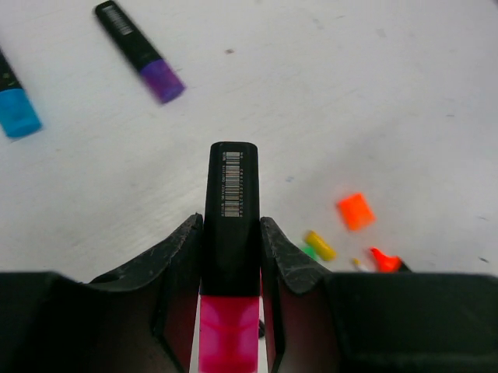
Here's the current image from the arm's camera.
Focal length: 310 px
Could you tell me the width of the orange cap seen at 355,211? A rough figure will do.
about 26 mm
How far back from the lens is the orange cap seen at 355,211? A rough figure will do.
about 289 mm
